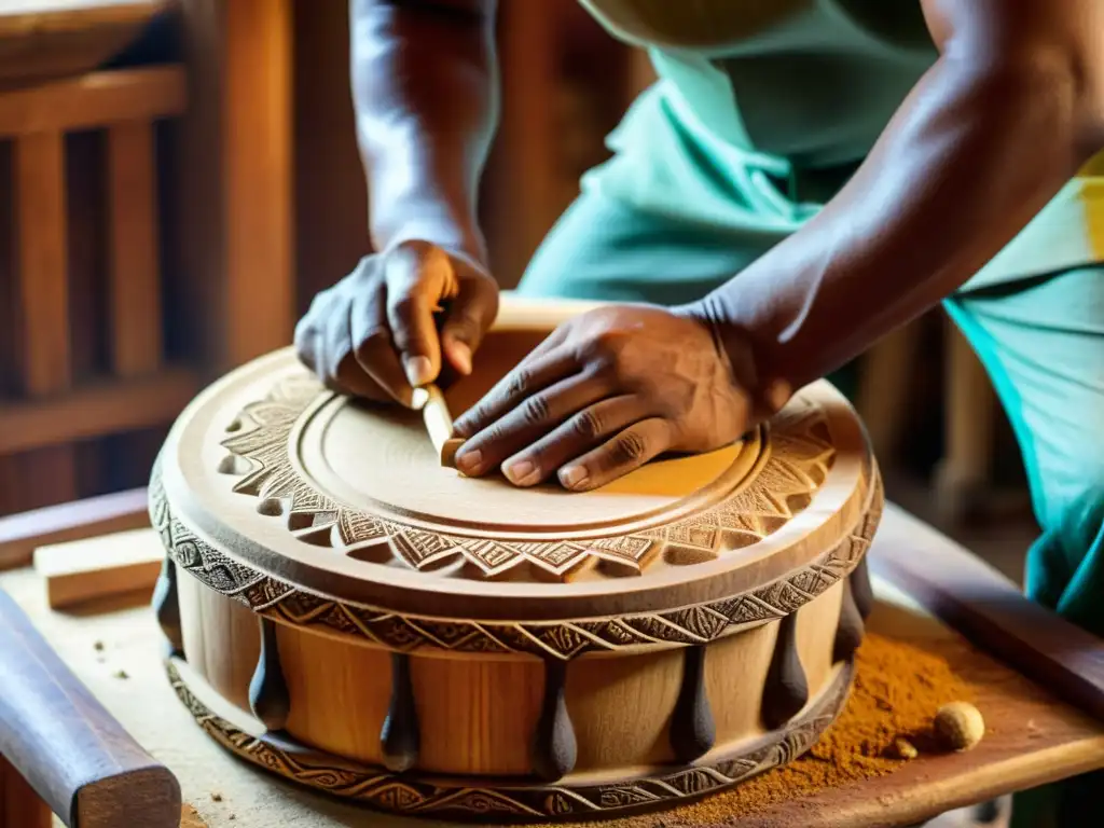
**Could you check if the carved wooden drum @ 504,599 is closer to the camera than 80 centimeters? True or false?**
false

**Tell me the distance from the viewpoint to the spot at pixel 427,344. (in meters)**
1.530 meters

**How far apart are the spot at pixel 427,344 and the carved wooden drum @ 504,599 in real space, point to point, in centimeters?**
24.7 centimeters

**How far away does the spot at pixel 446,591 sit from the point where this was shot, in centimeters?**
134.6 centimeters

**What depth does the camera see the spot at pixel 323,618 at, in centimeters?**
136.4 centimeters

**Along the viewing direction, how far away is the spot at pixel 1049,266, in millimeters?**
1631 millimeters

